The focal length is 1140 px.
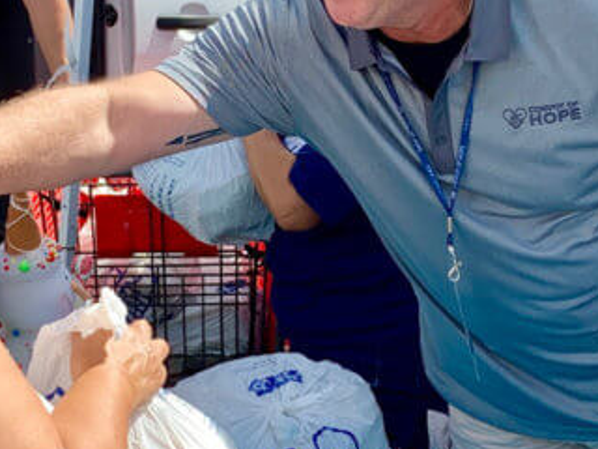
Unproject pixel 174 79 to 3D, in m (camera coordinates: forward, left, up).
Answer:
(2.08, 0.23, 0.27)

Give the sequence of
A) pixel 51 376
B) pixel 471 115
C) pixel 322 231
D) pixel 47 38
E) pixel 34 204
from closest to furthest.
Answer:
pixel 51 376 → pixel 471 115 → pixel 322 231 → pixel 34 204 → pixel 47 38

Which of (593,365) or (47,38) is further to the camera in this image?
(47,38)

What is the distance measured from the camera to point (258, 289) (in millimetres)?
3229

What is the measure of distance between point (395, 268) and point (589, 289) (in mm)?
783

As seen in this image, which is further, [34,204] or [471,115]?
[34,204]

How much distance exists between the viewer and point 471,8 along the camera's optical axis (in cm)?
193

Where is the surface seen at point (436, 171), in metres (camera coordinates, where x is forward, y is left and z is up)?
(1.98, -0.24, 0.09)

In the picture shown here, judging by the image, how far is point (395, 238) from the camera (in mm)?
2090

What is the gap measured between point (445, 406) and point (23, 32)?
273cm

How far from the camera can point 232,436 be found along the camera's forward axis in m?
2.09

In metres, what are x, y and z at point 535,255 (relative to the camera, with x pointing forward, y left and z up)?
(1.96, -0.40, -0.05)

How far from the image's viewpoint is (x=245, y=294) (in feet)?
10.3

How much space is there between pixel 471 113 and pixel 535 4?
0.68 feet

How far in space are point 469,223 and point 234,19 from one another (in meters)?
0.58

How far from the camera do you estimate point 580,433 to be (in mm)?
2141

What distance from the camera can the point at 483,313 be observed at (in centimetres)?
205

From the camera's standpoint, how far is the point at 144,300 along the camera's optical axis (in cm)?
311

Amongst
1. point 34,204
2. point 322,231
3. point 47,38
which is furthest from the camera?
point 47,38

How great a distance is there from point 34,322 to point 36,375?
49.3 inches

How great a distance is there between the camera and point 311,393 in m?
2.14

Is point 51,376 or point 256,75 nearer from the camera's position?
point 51,376

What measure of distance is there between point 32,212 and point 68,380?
1.50 m
